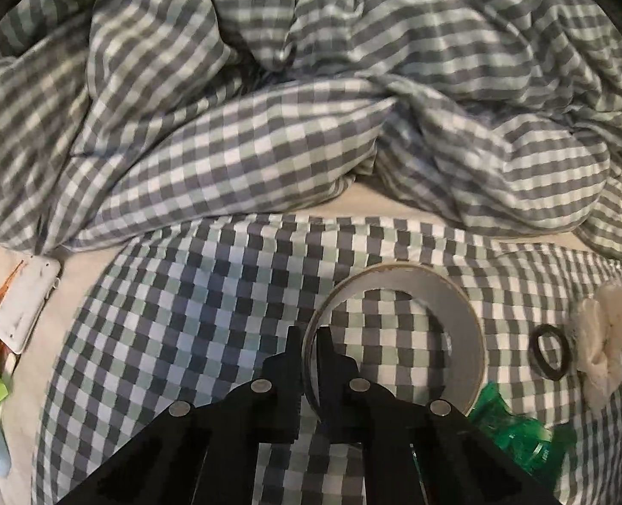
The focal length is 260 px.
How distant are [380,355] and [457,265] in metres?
0.083

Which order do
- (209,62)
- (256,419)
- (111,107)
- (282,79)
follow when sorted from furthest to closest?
(282,79)
(209,62)
(111,107)
(256,419)

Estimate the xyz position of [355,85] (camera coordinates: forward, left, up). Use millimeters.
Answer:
(144, -29, 108)

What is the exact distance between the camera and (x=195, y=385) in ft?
0.389

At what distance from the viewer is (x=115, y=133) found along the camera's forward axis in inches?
5.17

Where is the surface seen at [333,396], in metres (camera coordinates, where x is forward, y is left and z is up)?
(0.073, -0.007, -0.044)

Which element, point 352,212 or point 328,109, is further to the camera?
point 352,212

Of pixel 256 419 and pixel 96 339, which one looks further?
pixel 96 339

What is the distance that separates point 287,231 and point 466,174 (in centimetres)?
12.6

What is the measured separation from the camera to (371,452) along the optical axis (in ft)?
0.156

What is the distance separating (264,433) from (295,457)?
59mm

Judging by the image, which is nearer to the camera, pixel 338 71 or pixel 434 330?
pixel 434 330

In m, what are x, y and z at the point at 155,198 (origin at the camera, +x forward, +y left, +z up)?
(0.155, 0.105, 0.038)

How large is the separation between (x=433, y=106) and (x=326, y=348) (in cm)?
15.9

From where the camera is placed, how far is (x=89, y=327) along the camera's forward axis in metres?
0.124

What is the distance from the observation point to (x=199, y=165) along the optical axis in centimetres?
15.0

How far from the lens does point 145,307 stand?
0.453 feet

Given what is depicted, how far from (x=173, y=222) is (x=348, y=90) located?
0.148 metres

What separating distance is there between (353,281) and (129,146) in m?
0.175

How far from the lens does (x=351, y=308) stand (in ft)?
0.484

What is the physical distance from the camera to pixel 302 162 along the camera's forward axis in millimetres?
153

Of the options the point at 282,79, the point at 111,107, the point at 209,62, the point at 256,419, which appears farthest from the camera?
the point at 282,79

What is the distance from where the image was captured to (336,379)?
0.081 meters
